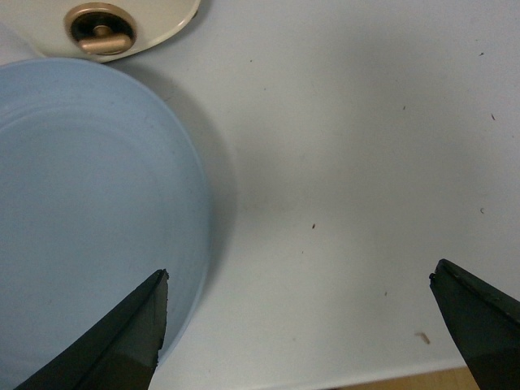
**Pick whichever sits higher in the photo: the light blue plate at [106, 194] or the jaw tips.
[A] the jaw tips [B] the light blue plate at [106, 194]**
[B]

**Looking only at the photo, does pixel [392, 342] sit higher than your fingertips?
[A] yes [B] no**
[B]

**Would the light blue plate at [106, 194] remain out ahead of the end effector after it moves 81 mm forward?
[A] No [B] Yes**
[B]

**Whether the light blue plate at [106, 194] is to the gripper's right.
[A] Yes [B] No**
[B]

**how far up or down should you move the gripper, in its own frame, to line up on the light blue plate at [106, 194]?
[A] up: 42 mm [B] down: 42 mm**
[B]

